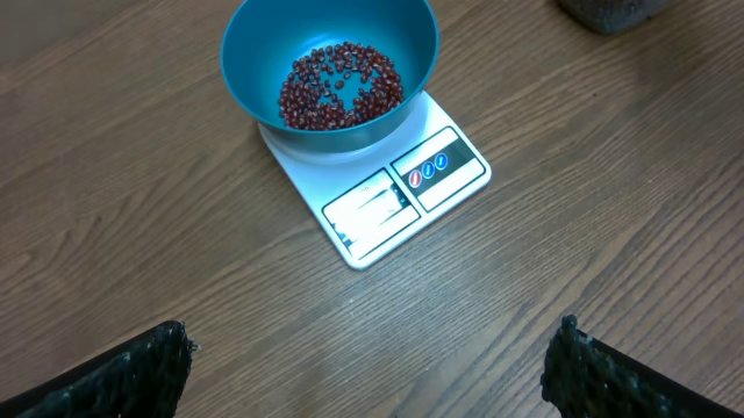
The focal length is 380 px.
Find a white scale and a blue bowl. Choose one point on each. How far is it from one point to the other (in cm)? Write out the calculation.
White scale: pixel (378, 191), depth ~ 32.8 cm
Blue bowl: pixel (277, 28), depth ~ 33.5 cm
Gap across the image ~ 17.1 cm
Depth gap = 33.5 - 32.8 = 0.7 cm
Straight-line distance = sqrt(gap across the image**2 + depth gap**2) = sqrt(17.1**2 + 0.7**2) = 17.1 cm
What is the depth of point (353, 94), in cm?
34.1
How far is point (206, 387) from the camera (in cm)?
29.9
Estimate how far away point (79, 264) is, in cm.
34.3
